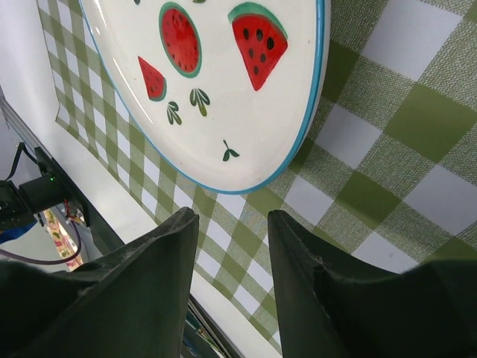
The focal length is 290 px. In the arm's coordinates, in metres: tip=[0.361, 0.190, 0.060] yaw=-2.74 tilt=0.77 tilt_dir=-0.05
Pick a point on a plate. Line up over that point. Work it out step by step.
Plate: at (218, 80)
Where the gripper would land: (282, 177)
Gap right in the image ≈ -0.038 m
Gap up in the image ≈ 0.054 m
Image right, in the arm's axes = (cos(yaw), sin(yaw)) = (cos(-2.74), sin(-2.74)) = (-0.920, -0.391)
Image up, in the arm's axes = (-sin(yaw), cos(yaw)) = (0.391, -0.920)
Move = gap right × image right + gap up × image up = -0.038 × (-0.920, -0.391) + 0.054 × (0.391, -0.920) = (0.056, -0.035) m
Goal = tip + move = (0.361, 0.190) + (0.056, -0.035) = (0.417, 0.155) m
Distance to move = √(0.056² + (-0.035)²) = 0.066 m
Lined up to begin with (within 0.02 m)? 0.066 ≥ 0.02, so no
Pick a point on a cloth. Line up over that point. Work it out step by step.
Cloth: at (380, 180)
Where the gripper would land: (282, 177)
Gap right in the image ≈ 0.054 m
Gap up in the image ≈ 0.020 m
Image right, in the arm's axes = (cos(yaw), sin(yaw)) = (cos(-2.74), sin(-2.74)) = (-0.920, -0.391)
Image up, in the arm's axes = (-sin(yaw), cos(yaw)) = (0.391, -0.920)
Move = gap right × image right + gap up × image up = 0.054 × (-0.920, -0.391) + 0.020 × (0.391, -0.920) = (-0.042, -0.040) m
Goal = tip + move = (0.361, 0.190) + (-0.042, -0.040) = (0.319, 0.150) m
Distance to move = √((-0.042)² + (-0.040)²) = 0.058 m
Lined up to begin with (within 0.02 m)? 0.058 ≥ 0.02, so no
